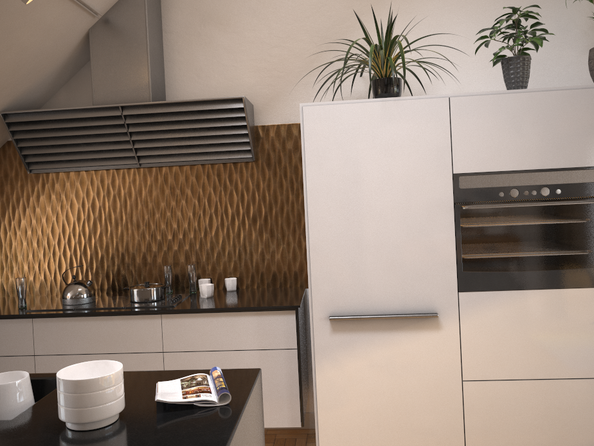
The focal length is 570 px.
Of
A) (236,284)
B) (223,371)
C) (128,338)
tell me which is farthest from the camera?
(236,284)

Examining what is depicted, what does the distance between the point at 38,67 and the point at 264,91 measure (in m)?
1.39

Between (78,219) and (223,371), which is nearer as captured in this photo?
(223,371)

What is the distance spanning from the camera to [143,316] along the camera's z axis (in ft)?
10.5

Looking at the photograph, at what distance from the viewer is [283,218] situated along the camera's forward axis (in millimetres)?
3735

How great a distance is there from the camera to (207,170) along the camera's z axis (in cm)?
375

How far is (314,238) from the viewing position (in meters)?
2.94

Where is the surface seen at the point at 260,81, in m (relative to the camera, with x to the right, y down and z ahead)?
(-0.24, -0.93, 3.70)

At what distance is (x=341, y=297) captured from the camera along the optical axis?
9.67 feet

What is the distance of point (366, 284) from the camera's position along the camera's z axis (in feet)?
9.63

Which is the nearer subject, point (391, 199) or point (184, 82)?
point (391, 199)

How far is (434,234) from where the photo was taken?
290 cm

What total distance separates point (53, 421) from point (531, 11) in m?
2.84

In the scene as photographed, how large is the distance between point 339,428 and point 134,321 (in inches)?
49.8

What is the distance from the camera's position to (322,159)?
292cm

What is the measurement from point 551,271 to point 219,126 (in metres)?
2.16

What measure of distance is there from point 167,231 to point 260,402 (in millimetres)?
2007

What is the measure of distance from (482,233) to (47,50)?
2.67 m

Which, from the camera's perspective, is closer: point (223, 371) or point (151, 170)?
point (223, 371)

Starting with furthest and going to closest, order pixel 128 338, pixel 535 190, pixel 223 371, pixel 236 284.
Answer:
pixel 236 284 → pixel 128 338 → pixel 535 190 → pixel 223 371

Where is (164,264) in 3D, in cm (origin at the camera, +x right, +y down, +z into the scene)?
(-89, 28, 381)

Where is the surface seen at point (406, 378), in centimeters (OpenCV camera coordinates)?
(56, 79, 295)

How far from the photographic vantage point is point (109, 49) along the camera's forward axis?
344 cm
